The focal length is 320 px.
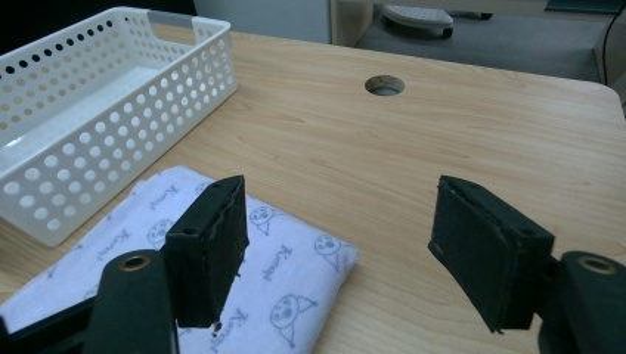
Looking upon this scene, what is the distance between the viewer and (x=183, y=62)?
1.058ft

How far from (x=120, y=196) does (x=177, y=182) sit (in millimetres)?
75

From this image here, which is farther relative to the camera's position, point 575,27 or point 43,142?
point 575,27

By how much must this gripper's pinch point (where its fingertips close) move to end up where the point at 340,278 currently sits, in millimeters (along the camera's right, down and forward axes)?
(9, 59, 94)

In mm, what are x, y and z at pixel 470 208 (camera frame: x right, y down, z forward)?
(39, 8, 79)

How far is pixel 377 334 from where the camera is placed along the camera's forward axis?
20.5cm

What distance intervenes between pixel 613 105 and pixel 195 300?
45.7 centimetres

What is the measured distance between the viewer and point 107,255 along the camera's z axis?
232mm

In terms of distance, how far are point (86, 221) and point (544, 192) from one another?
1.325ft

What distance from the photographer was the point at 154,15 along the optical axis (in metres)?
0.413

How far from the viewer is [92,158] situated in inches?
10.71

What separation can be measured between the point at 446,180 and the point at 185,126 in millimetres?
324

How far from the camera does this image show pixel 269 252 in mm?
221

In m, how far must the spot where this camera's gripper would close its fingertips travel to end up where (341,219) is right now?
0.161

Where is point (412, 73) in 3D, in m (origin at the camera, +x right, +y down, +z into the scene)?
(0.131, -0.136, 0.419)

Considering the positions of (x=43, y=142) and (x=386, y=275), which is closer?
(x=386, y=275)

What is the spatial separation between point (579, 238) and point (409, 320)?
15.0cm

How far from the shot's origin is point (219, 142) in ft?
1.152

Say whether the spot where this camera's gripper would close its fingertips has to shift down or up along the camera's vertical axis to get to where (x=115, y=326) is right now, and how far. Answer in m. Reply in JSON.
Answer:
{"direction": "down", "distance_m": 0.017}

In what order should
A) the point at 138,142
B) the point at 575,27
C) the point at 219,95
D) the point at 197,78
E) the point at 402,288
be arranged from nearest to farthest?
1. the point at 402,288
2. the point at 138,142
3. the point at 197,78
4. the point at 219,95
5. the point at 575,27

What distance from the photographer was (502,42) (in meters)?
1.619

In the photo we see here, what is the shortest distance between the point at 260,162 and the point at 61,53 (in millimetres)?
304

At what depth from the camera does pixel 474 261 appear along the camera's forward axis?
78 millimetres

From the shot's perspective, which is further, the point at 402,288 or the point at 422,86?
the point at 422,86

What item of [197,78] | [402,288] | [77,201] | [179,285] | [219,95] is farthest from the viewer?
[219,95]

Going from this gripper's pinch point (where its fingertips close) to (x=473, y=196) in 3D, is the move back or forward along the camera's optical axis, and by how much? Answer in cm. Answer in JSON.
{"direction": "back", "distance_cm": 3.1}

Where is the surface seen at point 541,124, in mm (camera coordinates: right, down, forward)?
(238, -54, 332)
